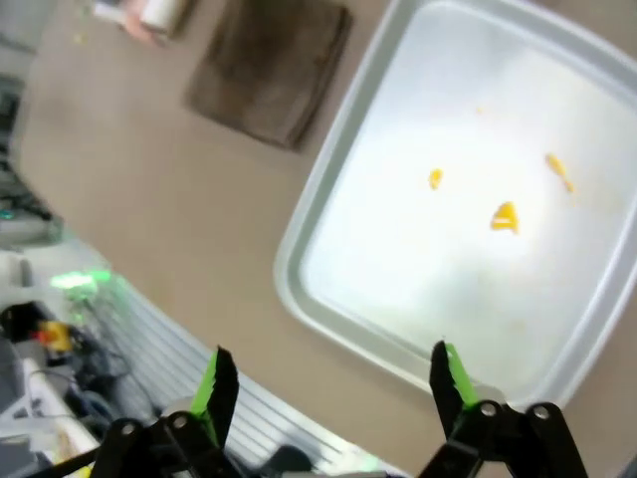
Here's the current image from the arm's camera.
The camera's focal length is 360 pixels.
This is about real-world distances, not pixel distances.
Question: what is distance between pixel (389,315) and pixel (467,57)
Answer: Best guess: 25.5 centimetres.

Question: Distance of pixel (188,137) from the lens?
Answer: It's about 41.0 centimetres away.

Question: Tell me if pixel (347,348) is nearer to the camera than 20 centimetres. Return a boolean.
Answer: false

